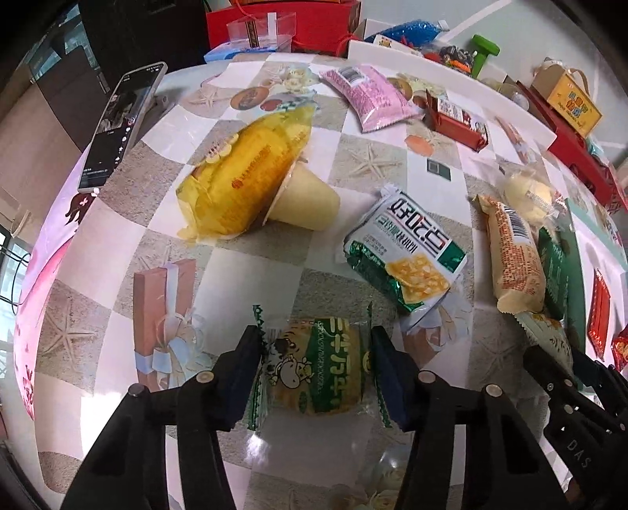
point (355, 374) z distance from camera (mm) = 93
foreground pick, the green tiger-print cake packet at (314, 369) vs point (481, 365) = green tiger-print cake packet at (314, 369)
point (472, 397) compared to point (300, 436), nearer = point (472, 397)
